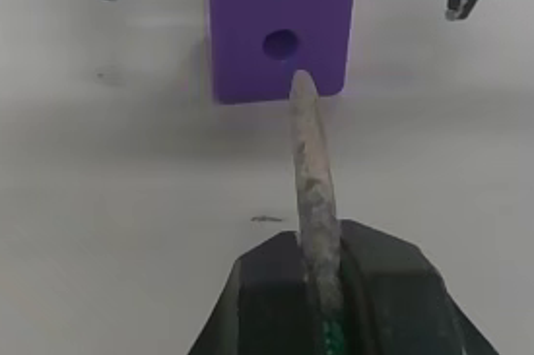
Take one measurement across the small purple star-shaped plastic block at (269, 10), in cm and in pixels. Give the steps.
True size ≈ 2.9 cm
Edges: (209, 15), (352, 5)
Size in pixels = √((352 − 209)² + (15 − 5)²) = 143 px
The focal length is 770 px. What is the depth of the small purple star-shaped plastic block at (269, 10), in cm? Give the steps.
Distance from the camera = focal length × true size / size in pixels = 770 × 2.9 / 143 = 15.6 cm
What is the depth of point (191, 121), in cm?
16.5
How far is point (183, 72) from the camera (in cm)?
17.7
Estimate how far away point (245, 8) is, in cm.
15.4
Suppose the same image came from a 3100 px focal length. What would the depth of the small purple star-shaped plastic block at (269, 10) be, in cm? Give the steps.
Distance from the camera = focal length × true size / size in pixels = 3100 × 2.9 / 143 = 62.9 cm
